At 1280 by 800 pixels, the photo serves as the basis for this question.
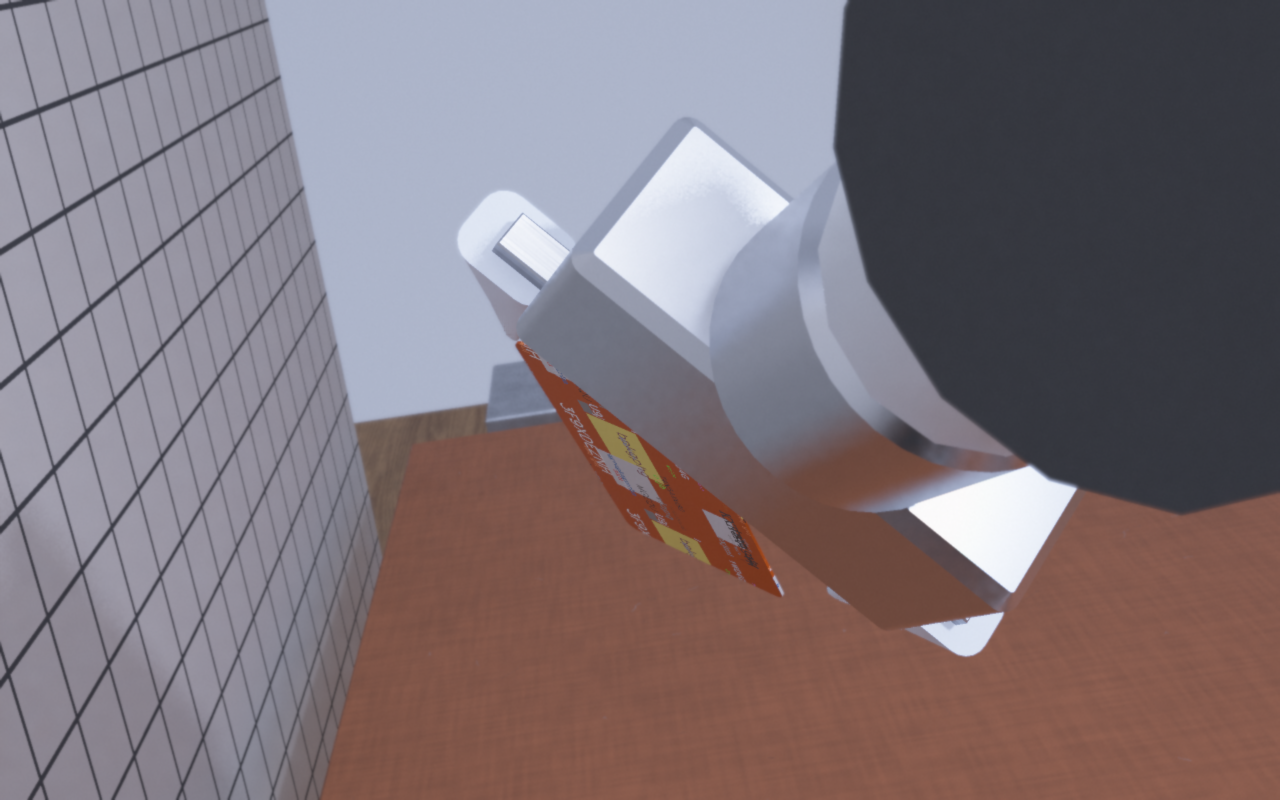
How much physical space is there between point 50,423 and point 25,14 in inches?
7.18

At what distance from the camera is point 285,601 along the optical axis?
954 millimetres

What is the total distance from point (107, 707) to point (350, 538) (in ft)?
1.86

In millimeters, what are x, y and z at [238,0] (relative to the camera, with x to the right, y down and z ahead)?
(-287, -285, 1079)

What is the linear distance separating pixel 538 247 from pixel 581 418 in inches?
2.99

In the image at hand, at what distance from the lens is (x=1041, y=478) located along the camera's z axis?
0.888ft

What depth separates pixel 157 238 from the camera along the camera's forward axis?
2.611ft

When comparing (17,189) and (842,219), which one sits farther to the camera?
(17,189)

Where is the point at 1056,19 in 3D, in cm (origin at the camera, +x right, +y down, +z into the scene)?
(3.7, -3.4, 13.5)

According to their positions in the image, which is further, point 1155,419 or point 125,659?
point 125,659

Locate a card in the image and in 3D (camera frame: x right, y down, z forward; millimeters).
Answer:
(653, 484), at (3, 22, 384)

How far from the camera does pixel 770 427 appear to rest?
0.24 meters

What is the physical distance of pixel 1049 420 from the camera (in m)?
0.15

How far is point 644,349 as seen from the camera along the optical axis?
26.7 centimetres

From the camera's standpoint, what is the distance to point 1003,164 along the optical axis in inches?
5.71

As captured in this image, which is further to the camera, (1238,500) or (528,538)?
(528,538)

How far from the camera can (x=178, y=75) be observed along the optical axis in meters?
0.89

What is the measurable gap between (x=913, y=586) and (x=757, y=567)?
109mm
